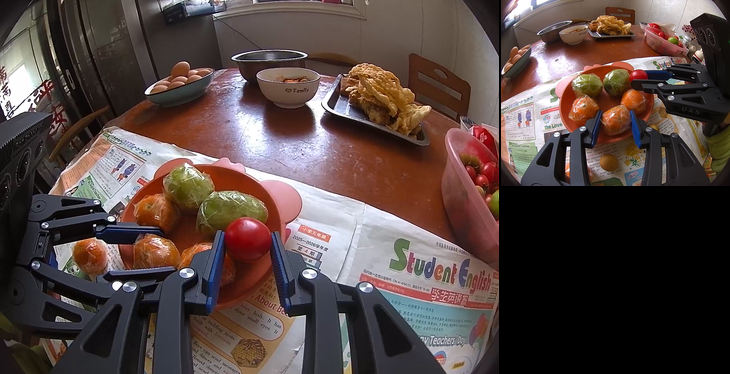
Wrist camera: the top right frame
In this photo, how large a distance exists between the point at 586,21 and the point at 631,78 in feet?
3.518

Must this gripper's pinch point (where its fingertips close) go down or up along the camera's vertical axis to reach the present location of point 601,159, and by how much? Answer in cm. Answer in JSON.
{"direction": "down", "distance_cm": 5.4}

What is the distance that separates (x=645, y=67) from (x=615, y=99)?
0.434 ft

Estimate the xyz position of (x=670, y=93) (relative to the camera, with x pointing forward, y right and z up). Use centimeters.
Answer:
(8.4, 6.1, -0.3)

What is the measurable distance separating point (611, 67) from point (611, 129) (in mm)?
121

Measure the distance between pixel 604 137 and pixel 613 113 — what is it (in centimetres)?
3.6

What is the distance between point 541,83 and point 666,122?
0.970 ft

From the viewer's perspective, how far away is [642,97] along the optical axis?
0.125 m

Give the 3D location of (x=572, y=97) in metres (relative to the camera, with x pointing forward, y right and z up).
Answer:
(0.135, -0.071, -0.010)

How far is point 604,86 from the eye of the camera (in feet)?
0.483

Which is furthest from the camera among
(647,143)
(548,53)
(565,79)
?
(548,53)

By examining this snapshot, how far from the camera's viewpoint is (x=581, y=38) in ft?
0.836

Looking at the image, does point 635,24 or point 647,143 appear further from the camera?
point 635,24

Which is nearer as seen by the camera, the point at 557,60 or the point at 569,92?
the point at 569,92

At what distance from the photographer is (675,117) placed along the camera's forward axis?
0.151 m

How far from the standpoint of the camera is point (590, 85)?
127 mm

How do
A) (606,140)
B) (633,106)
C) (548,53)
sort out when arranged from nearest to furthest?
(606,140) < (633,106) < (548,53)

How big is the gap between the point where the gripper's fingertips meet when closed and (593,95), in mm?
44

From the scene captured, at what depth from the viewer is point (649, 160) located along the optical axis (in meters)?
0.044

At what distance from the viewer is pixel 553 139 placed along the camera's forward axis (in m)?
0.055

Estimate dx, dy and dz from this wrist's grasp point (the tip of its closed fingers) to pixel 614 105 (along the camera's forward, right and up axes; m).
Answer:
(0.021, -0.002, 0.011)

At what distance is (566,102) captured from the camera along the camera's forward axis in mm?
123

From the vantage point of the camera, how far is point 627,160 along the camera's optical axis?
10.4cm

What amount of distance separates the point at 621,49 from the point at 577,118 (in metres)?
0.255

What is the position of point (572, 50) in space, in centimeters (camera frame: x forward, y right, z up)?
(25.0, -14.4, 14.1)

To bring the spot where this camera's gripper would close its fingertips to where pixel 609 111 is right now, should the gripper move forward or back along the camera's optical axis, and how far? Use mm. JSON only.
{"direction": "back", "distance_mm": 21}

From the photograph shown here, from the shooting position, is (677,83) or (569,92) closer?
(569,92)
